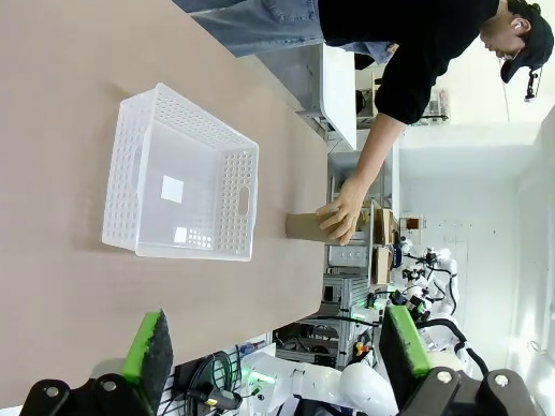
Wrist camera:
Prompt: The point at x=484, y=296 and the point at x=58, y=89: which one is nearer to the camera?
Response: point at x=58, y=89

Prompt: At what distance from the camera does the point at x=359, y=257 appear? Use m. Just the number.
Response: 3.19

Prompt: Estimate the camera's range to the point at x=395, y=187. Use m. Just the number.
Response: 4.13

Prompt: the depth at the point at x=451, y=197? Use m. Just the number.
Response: 4.46

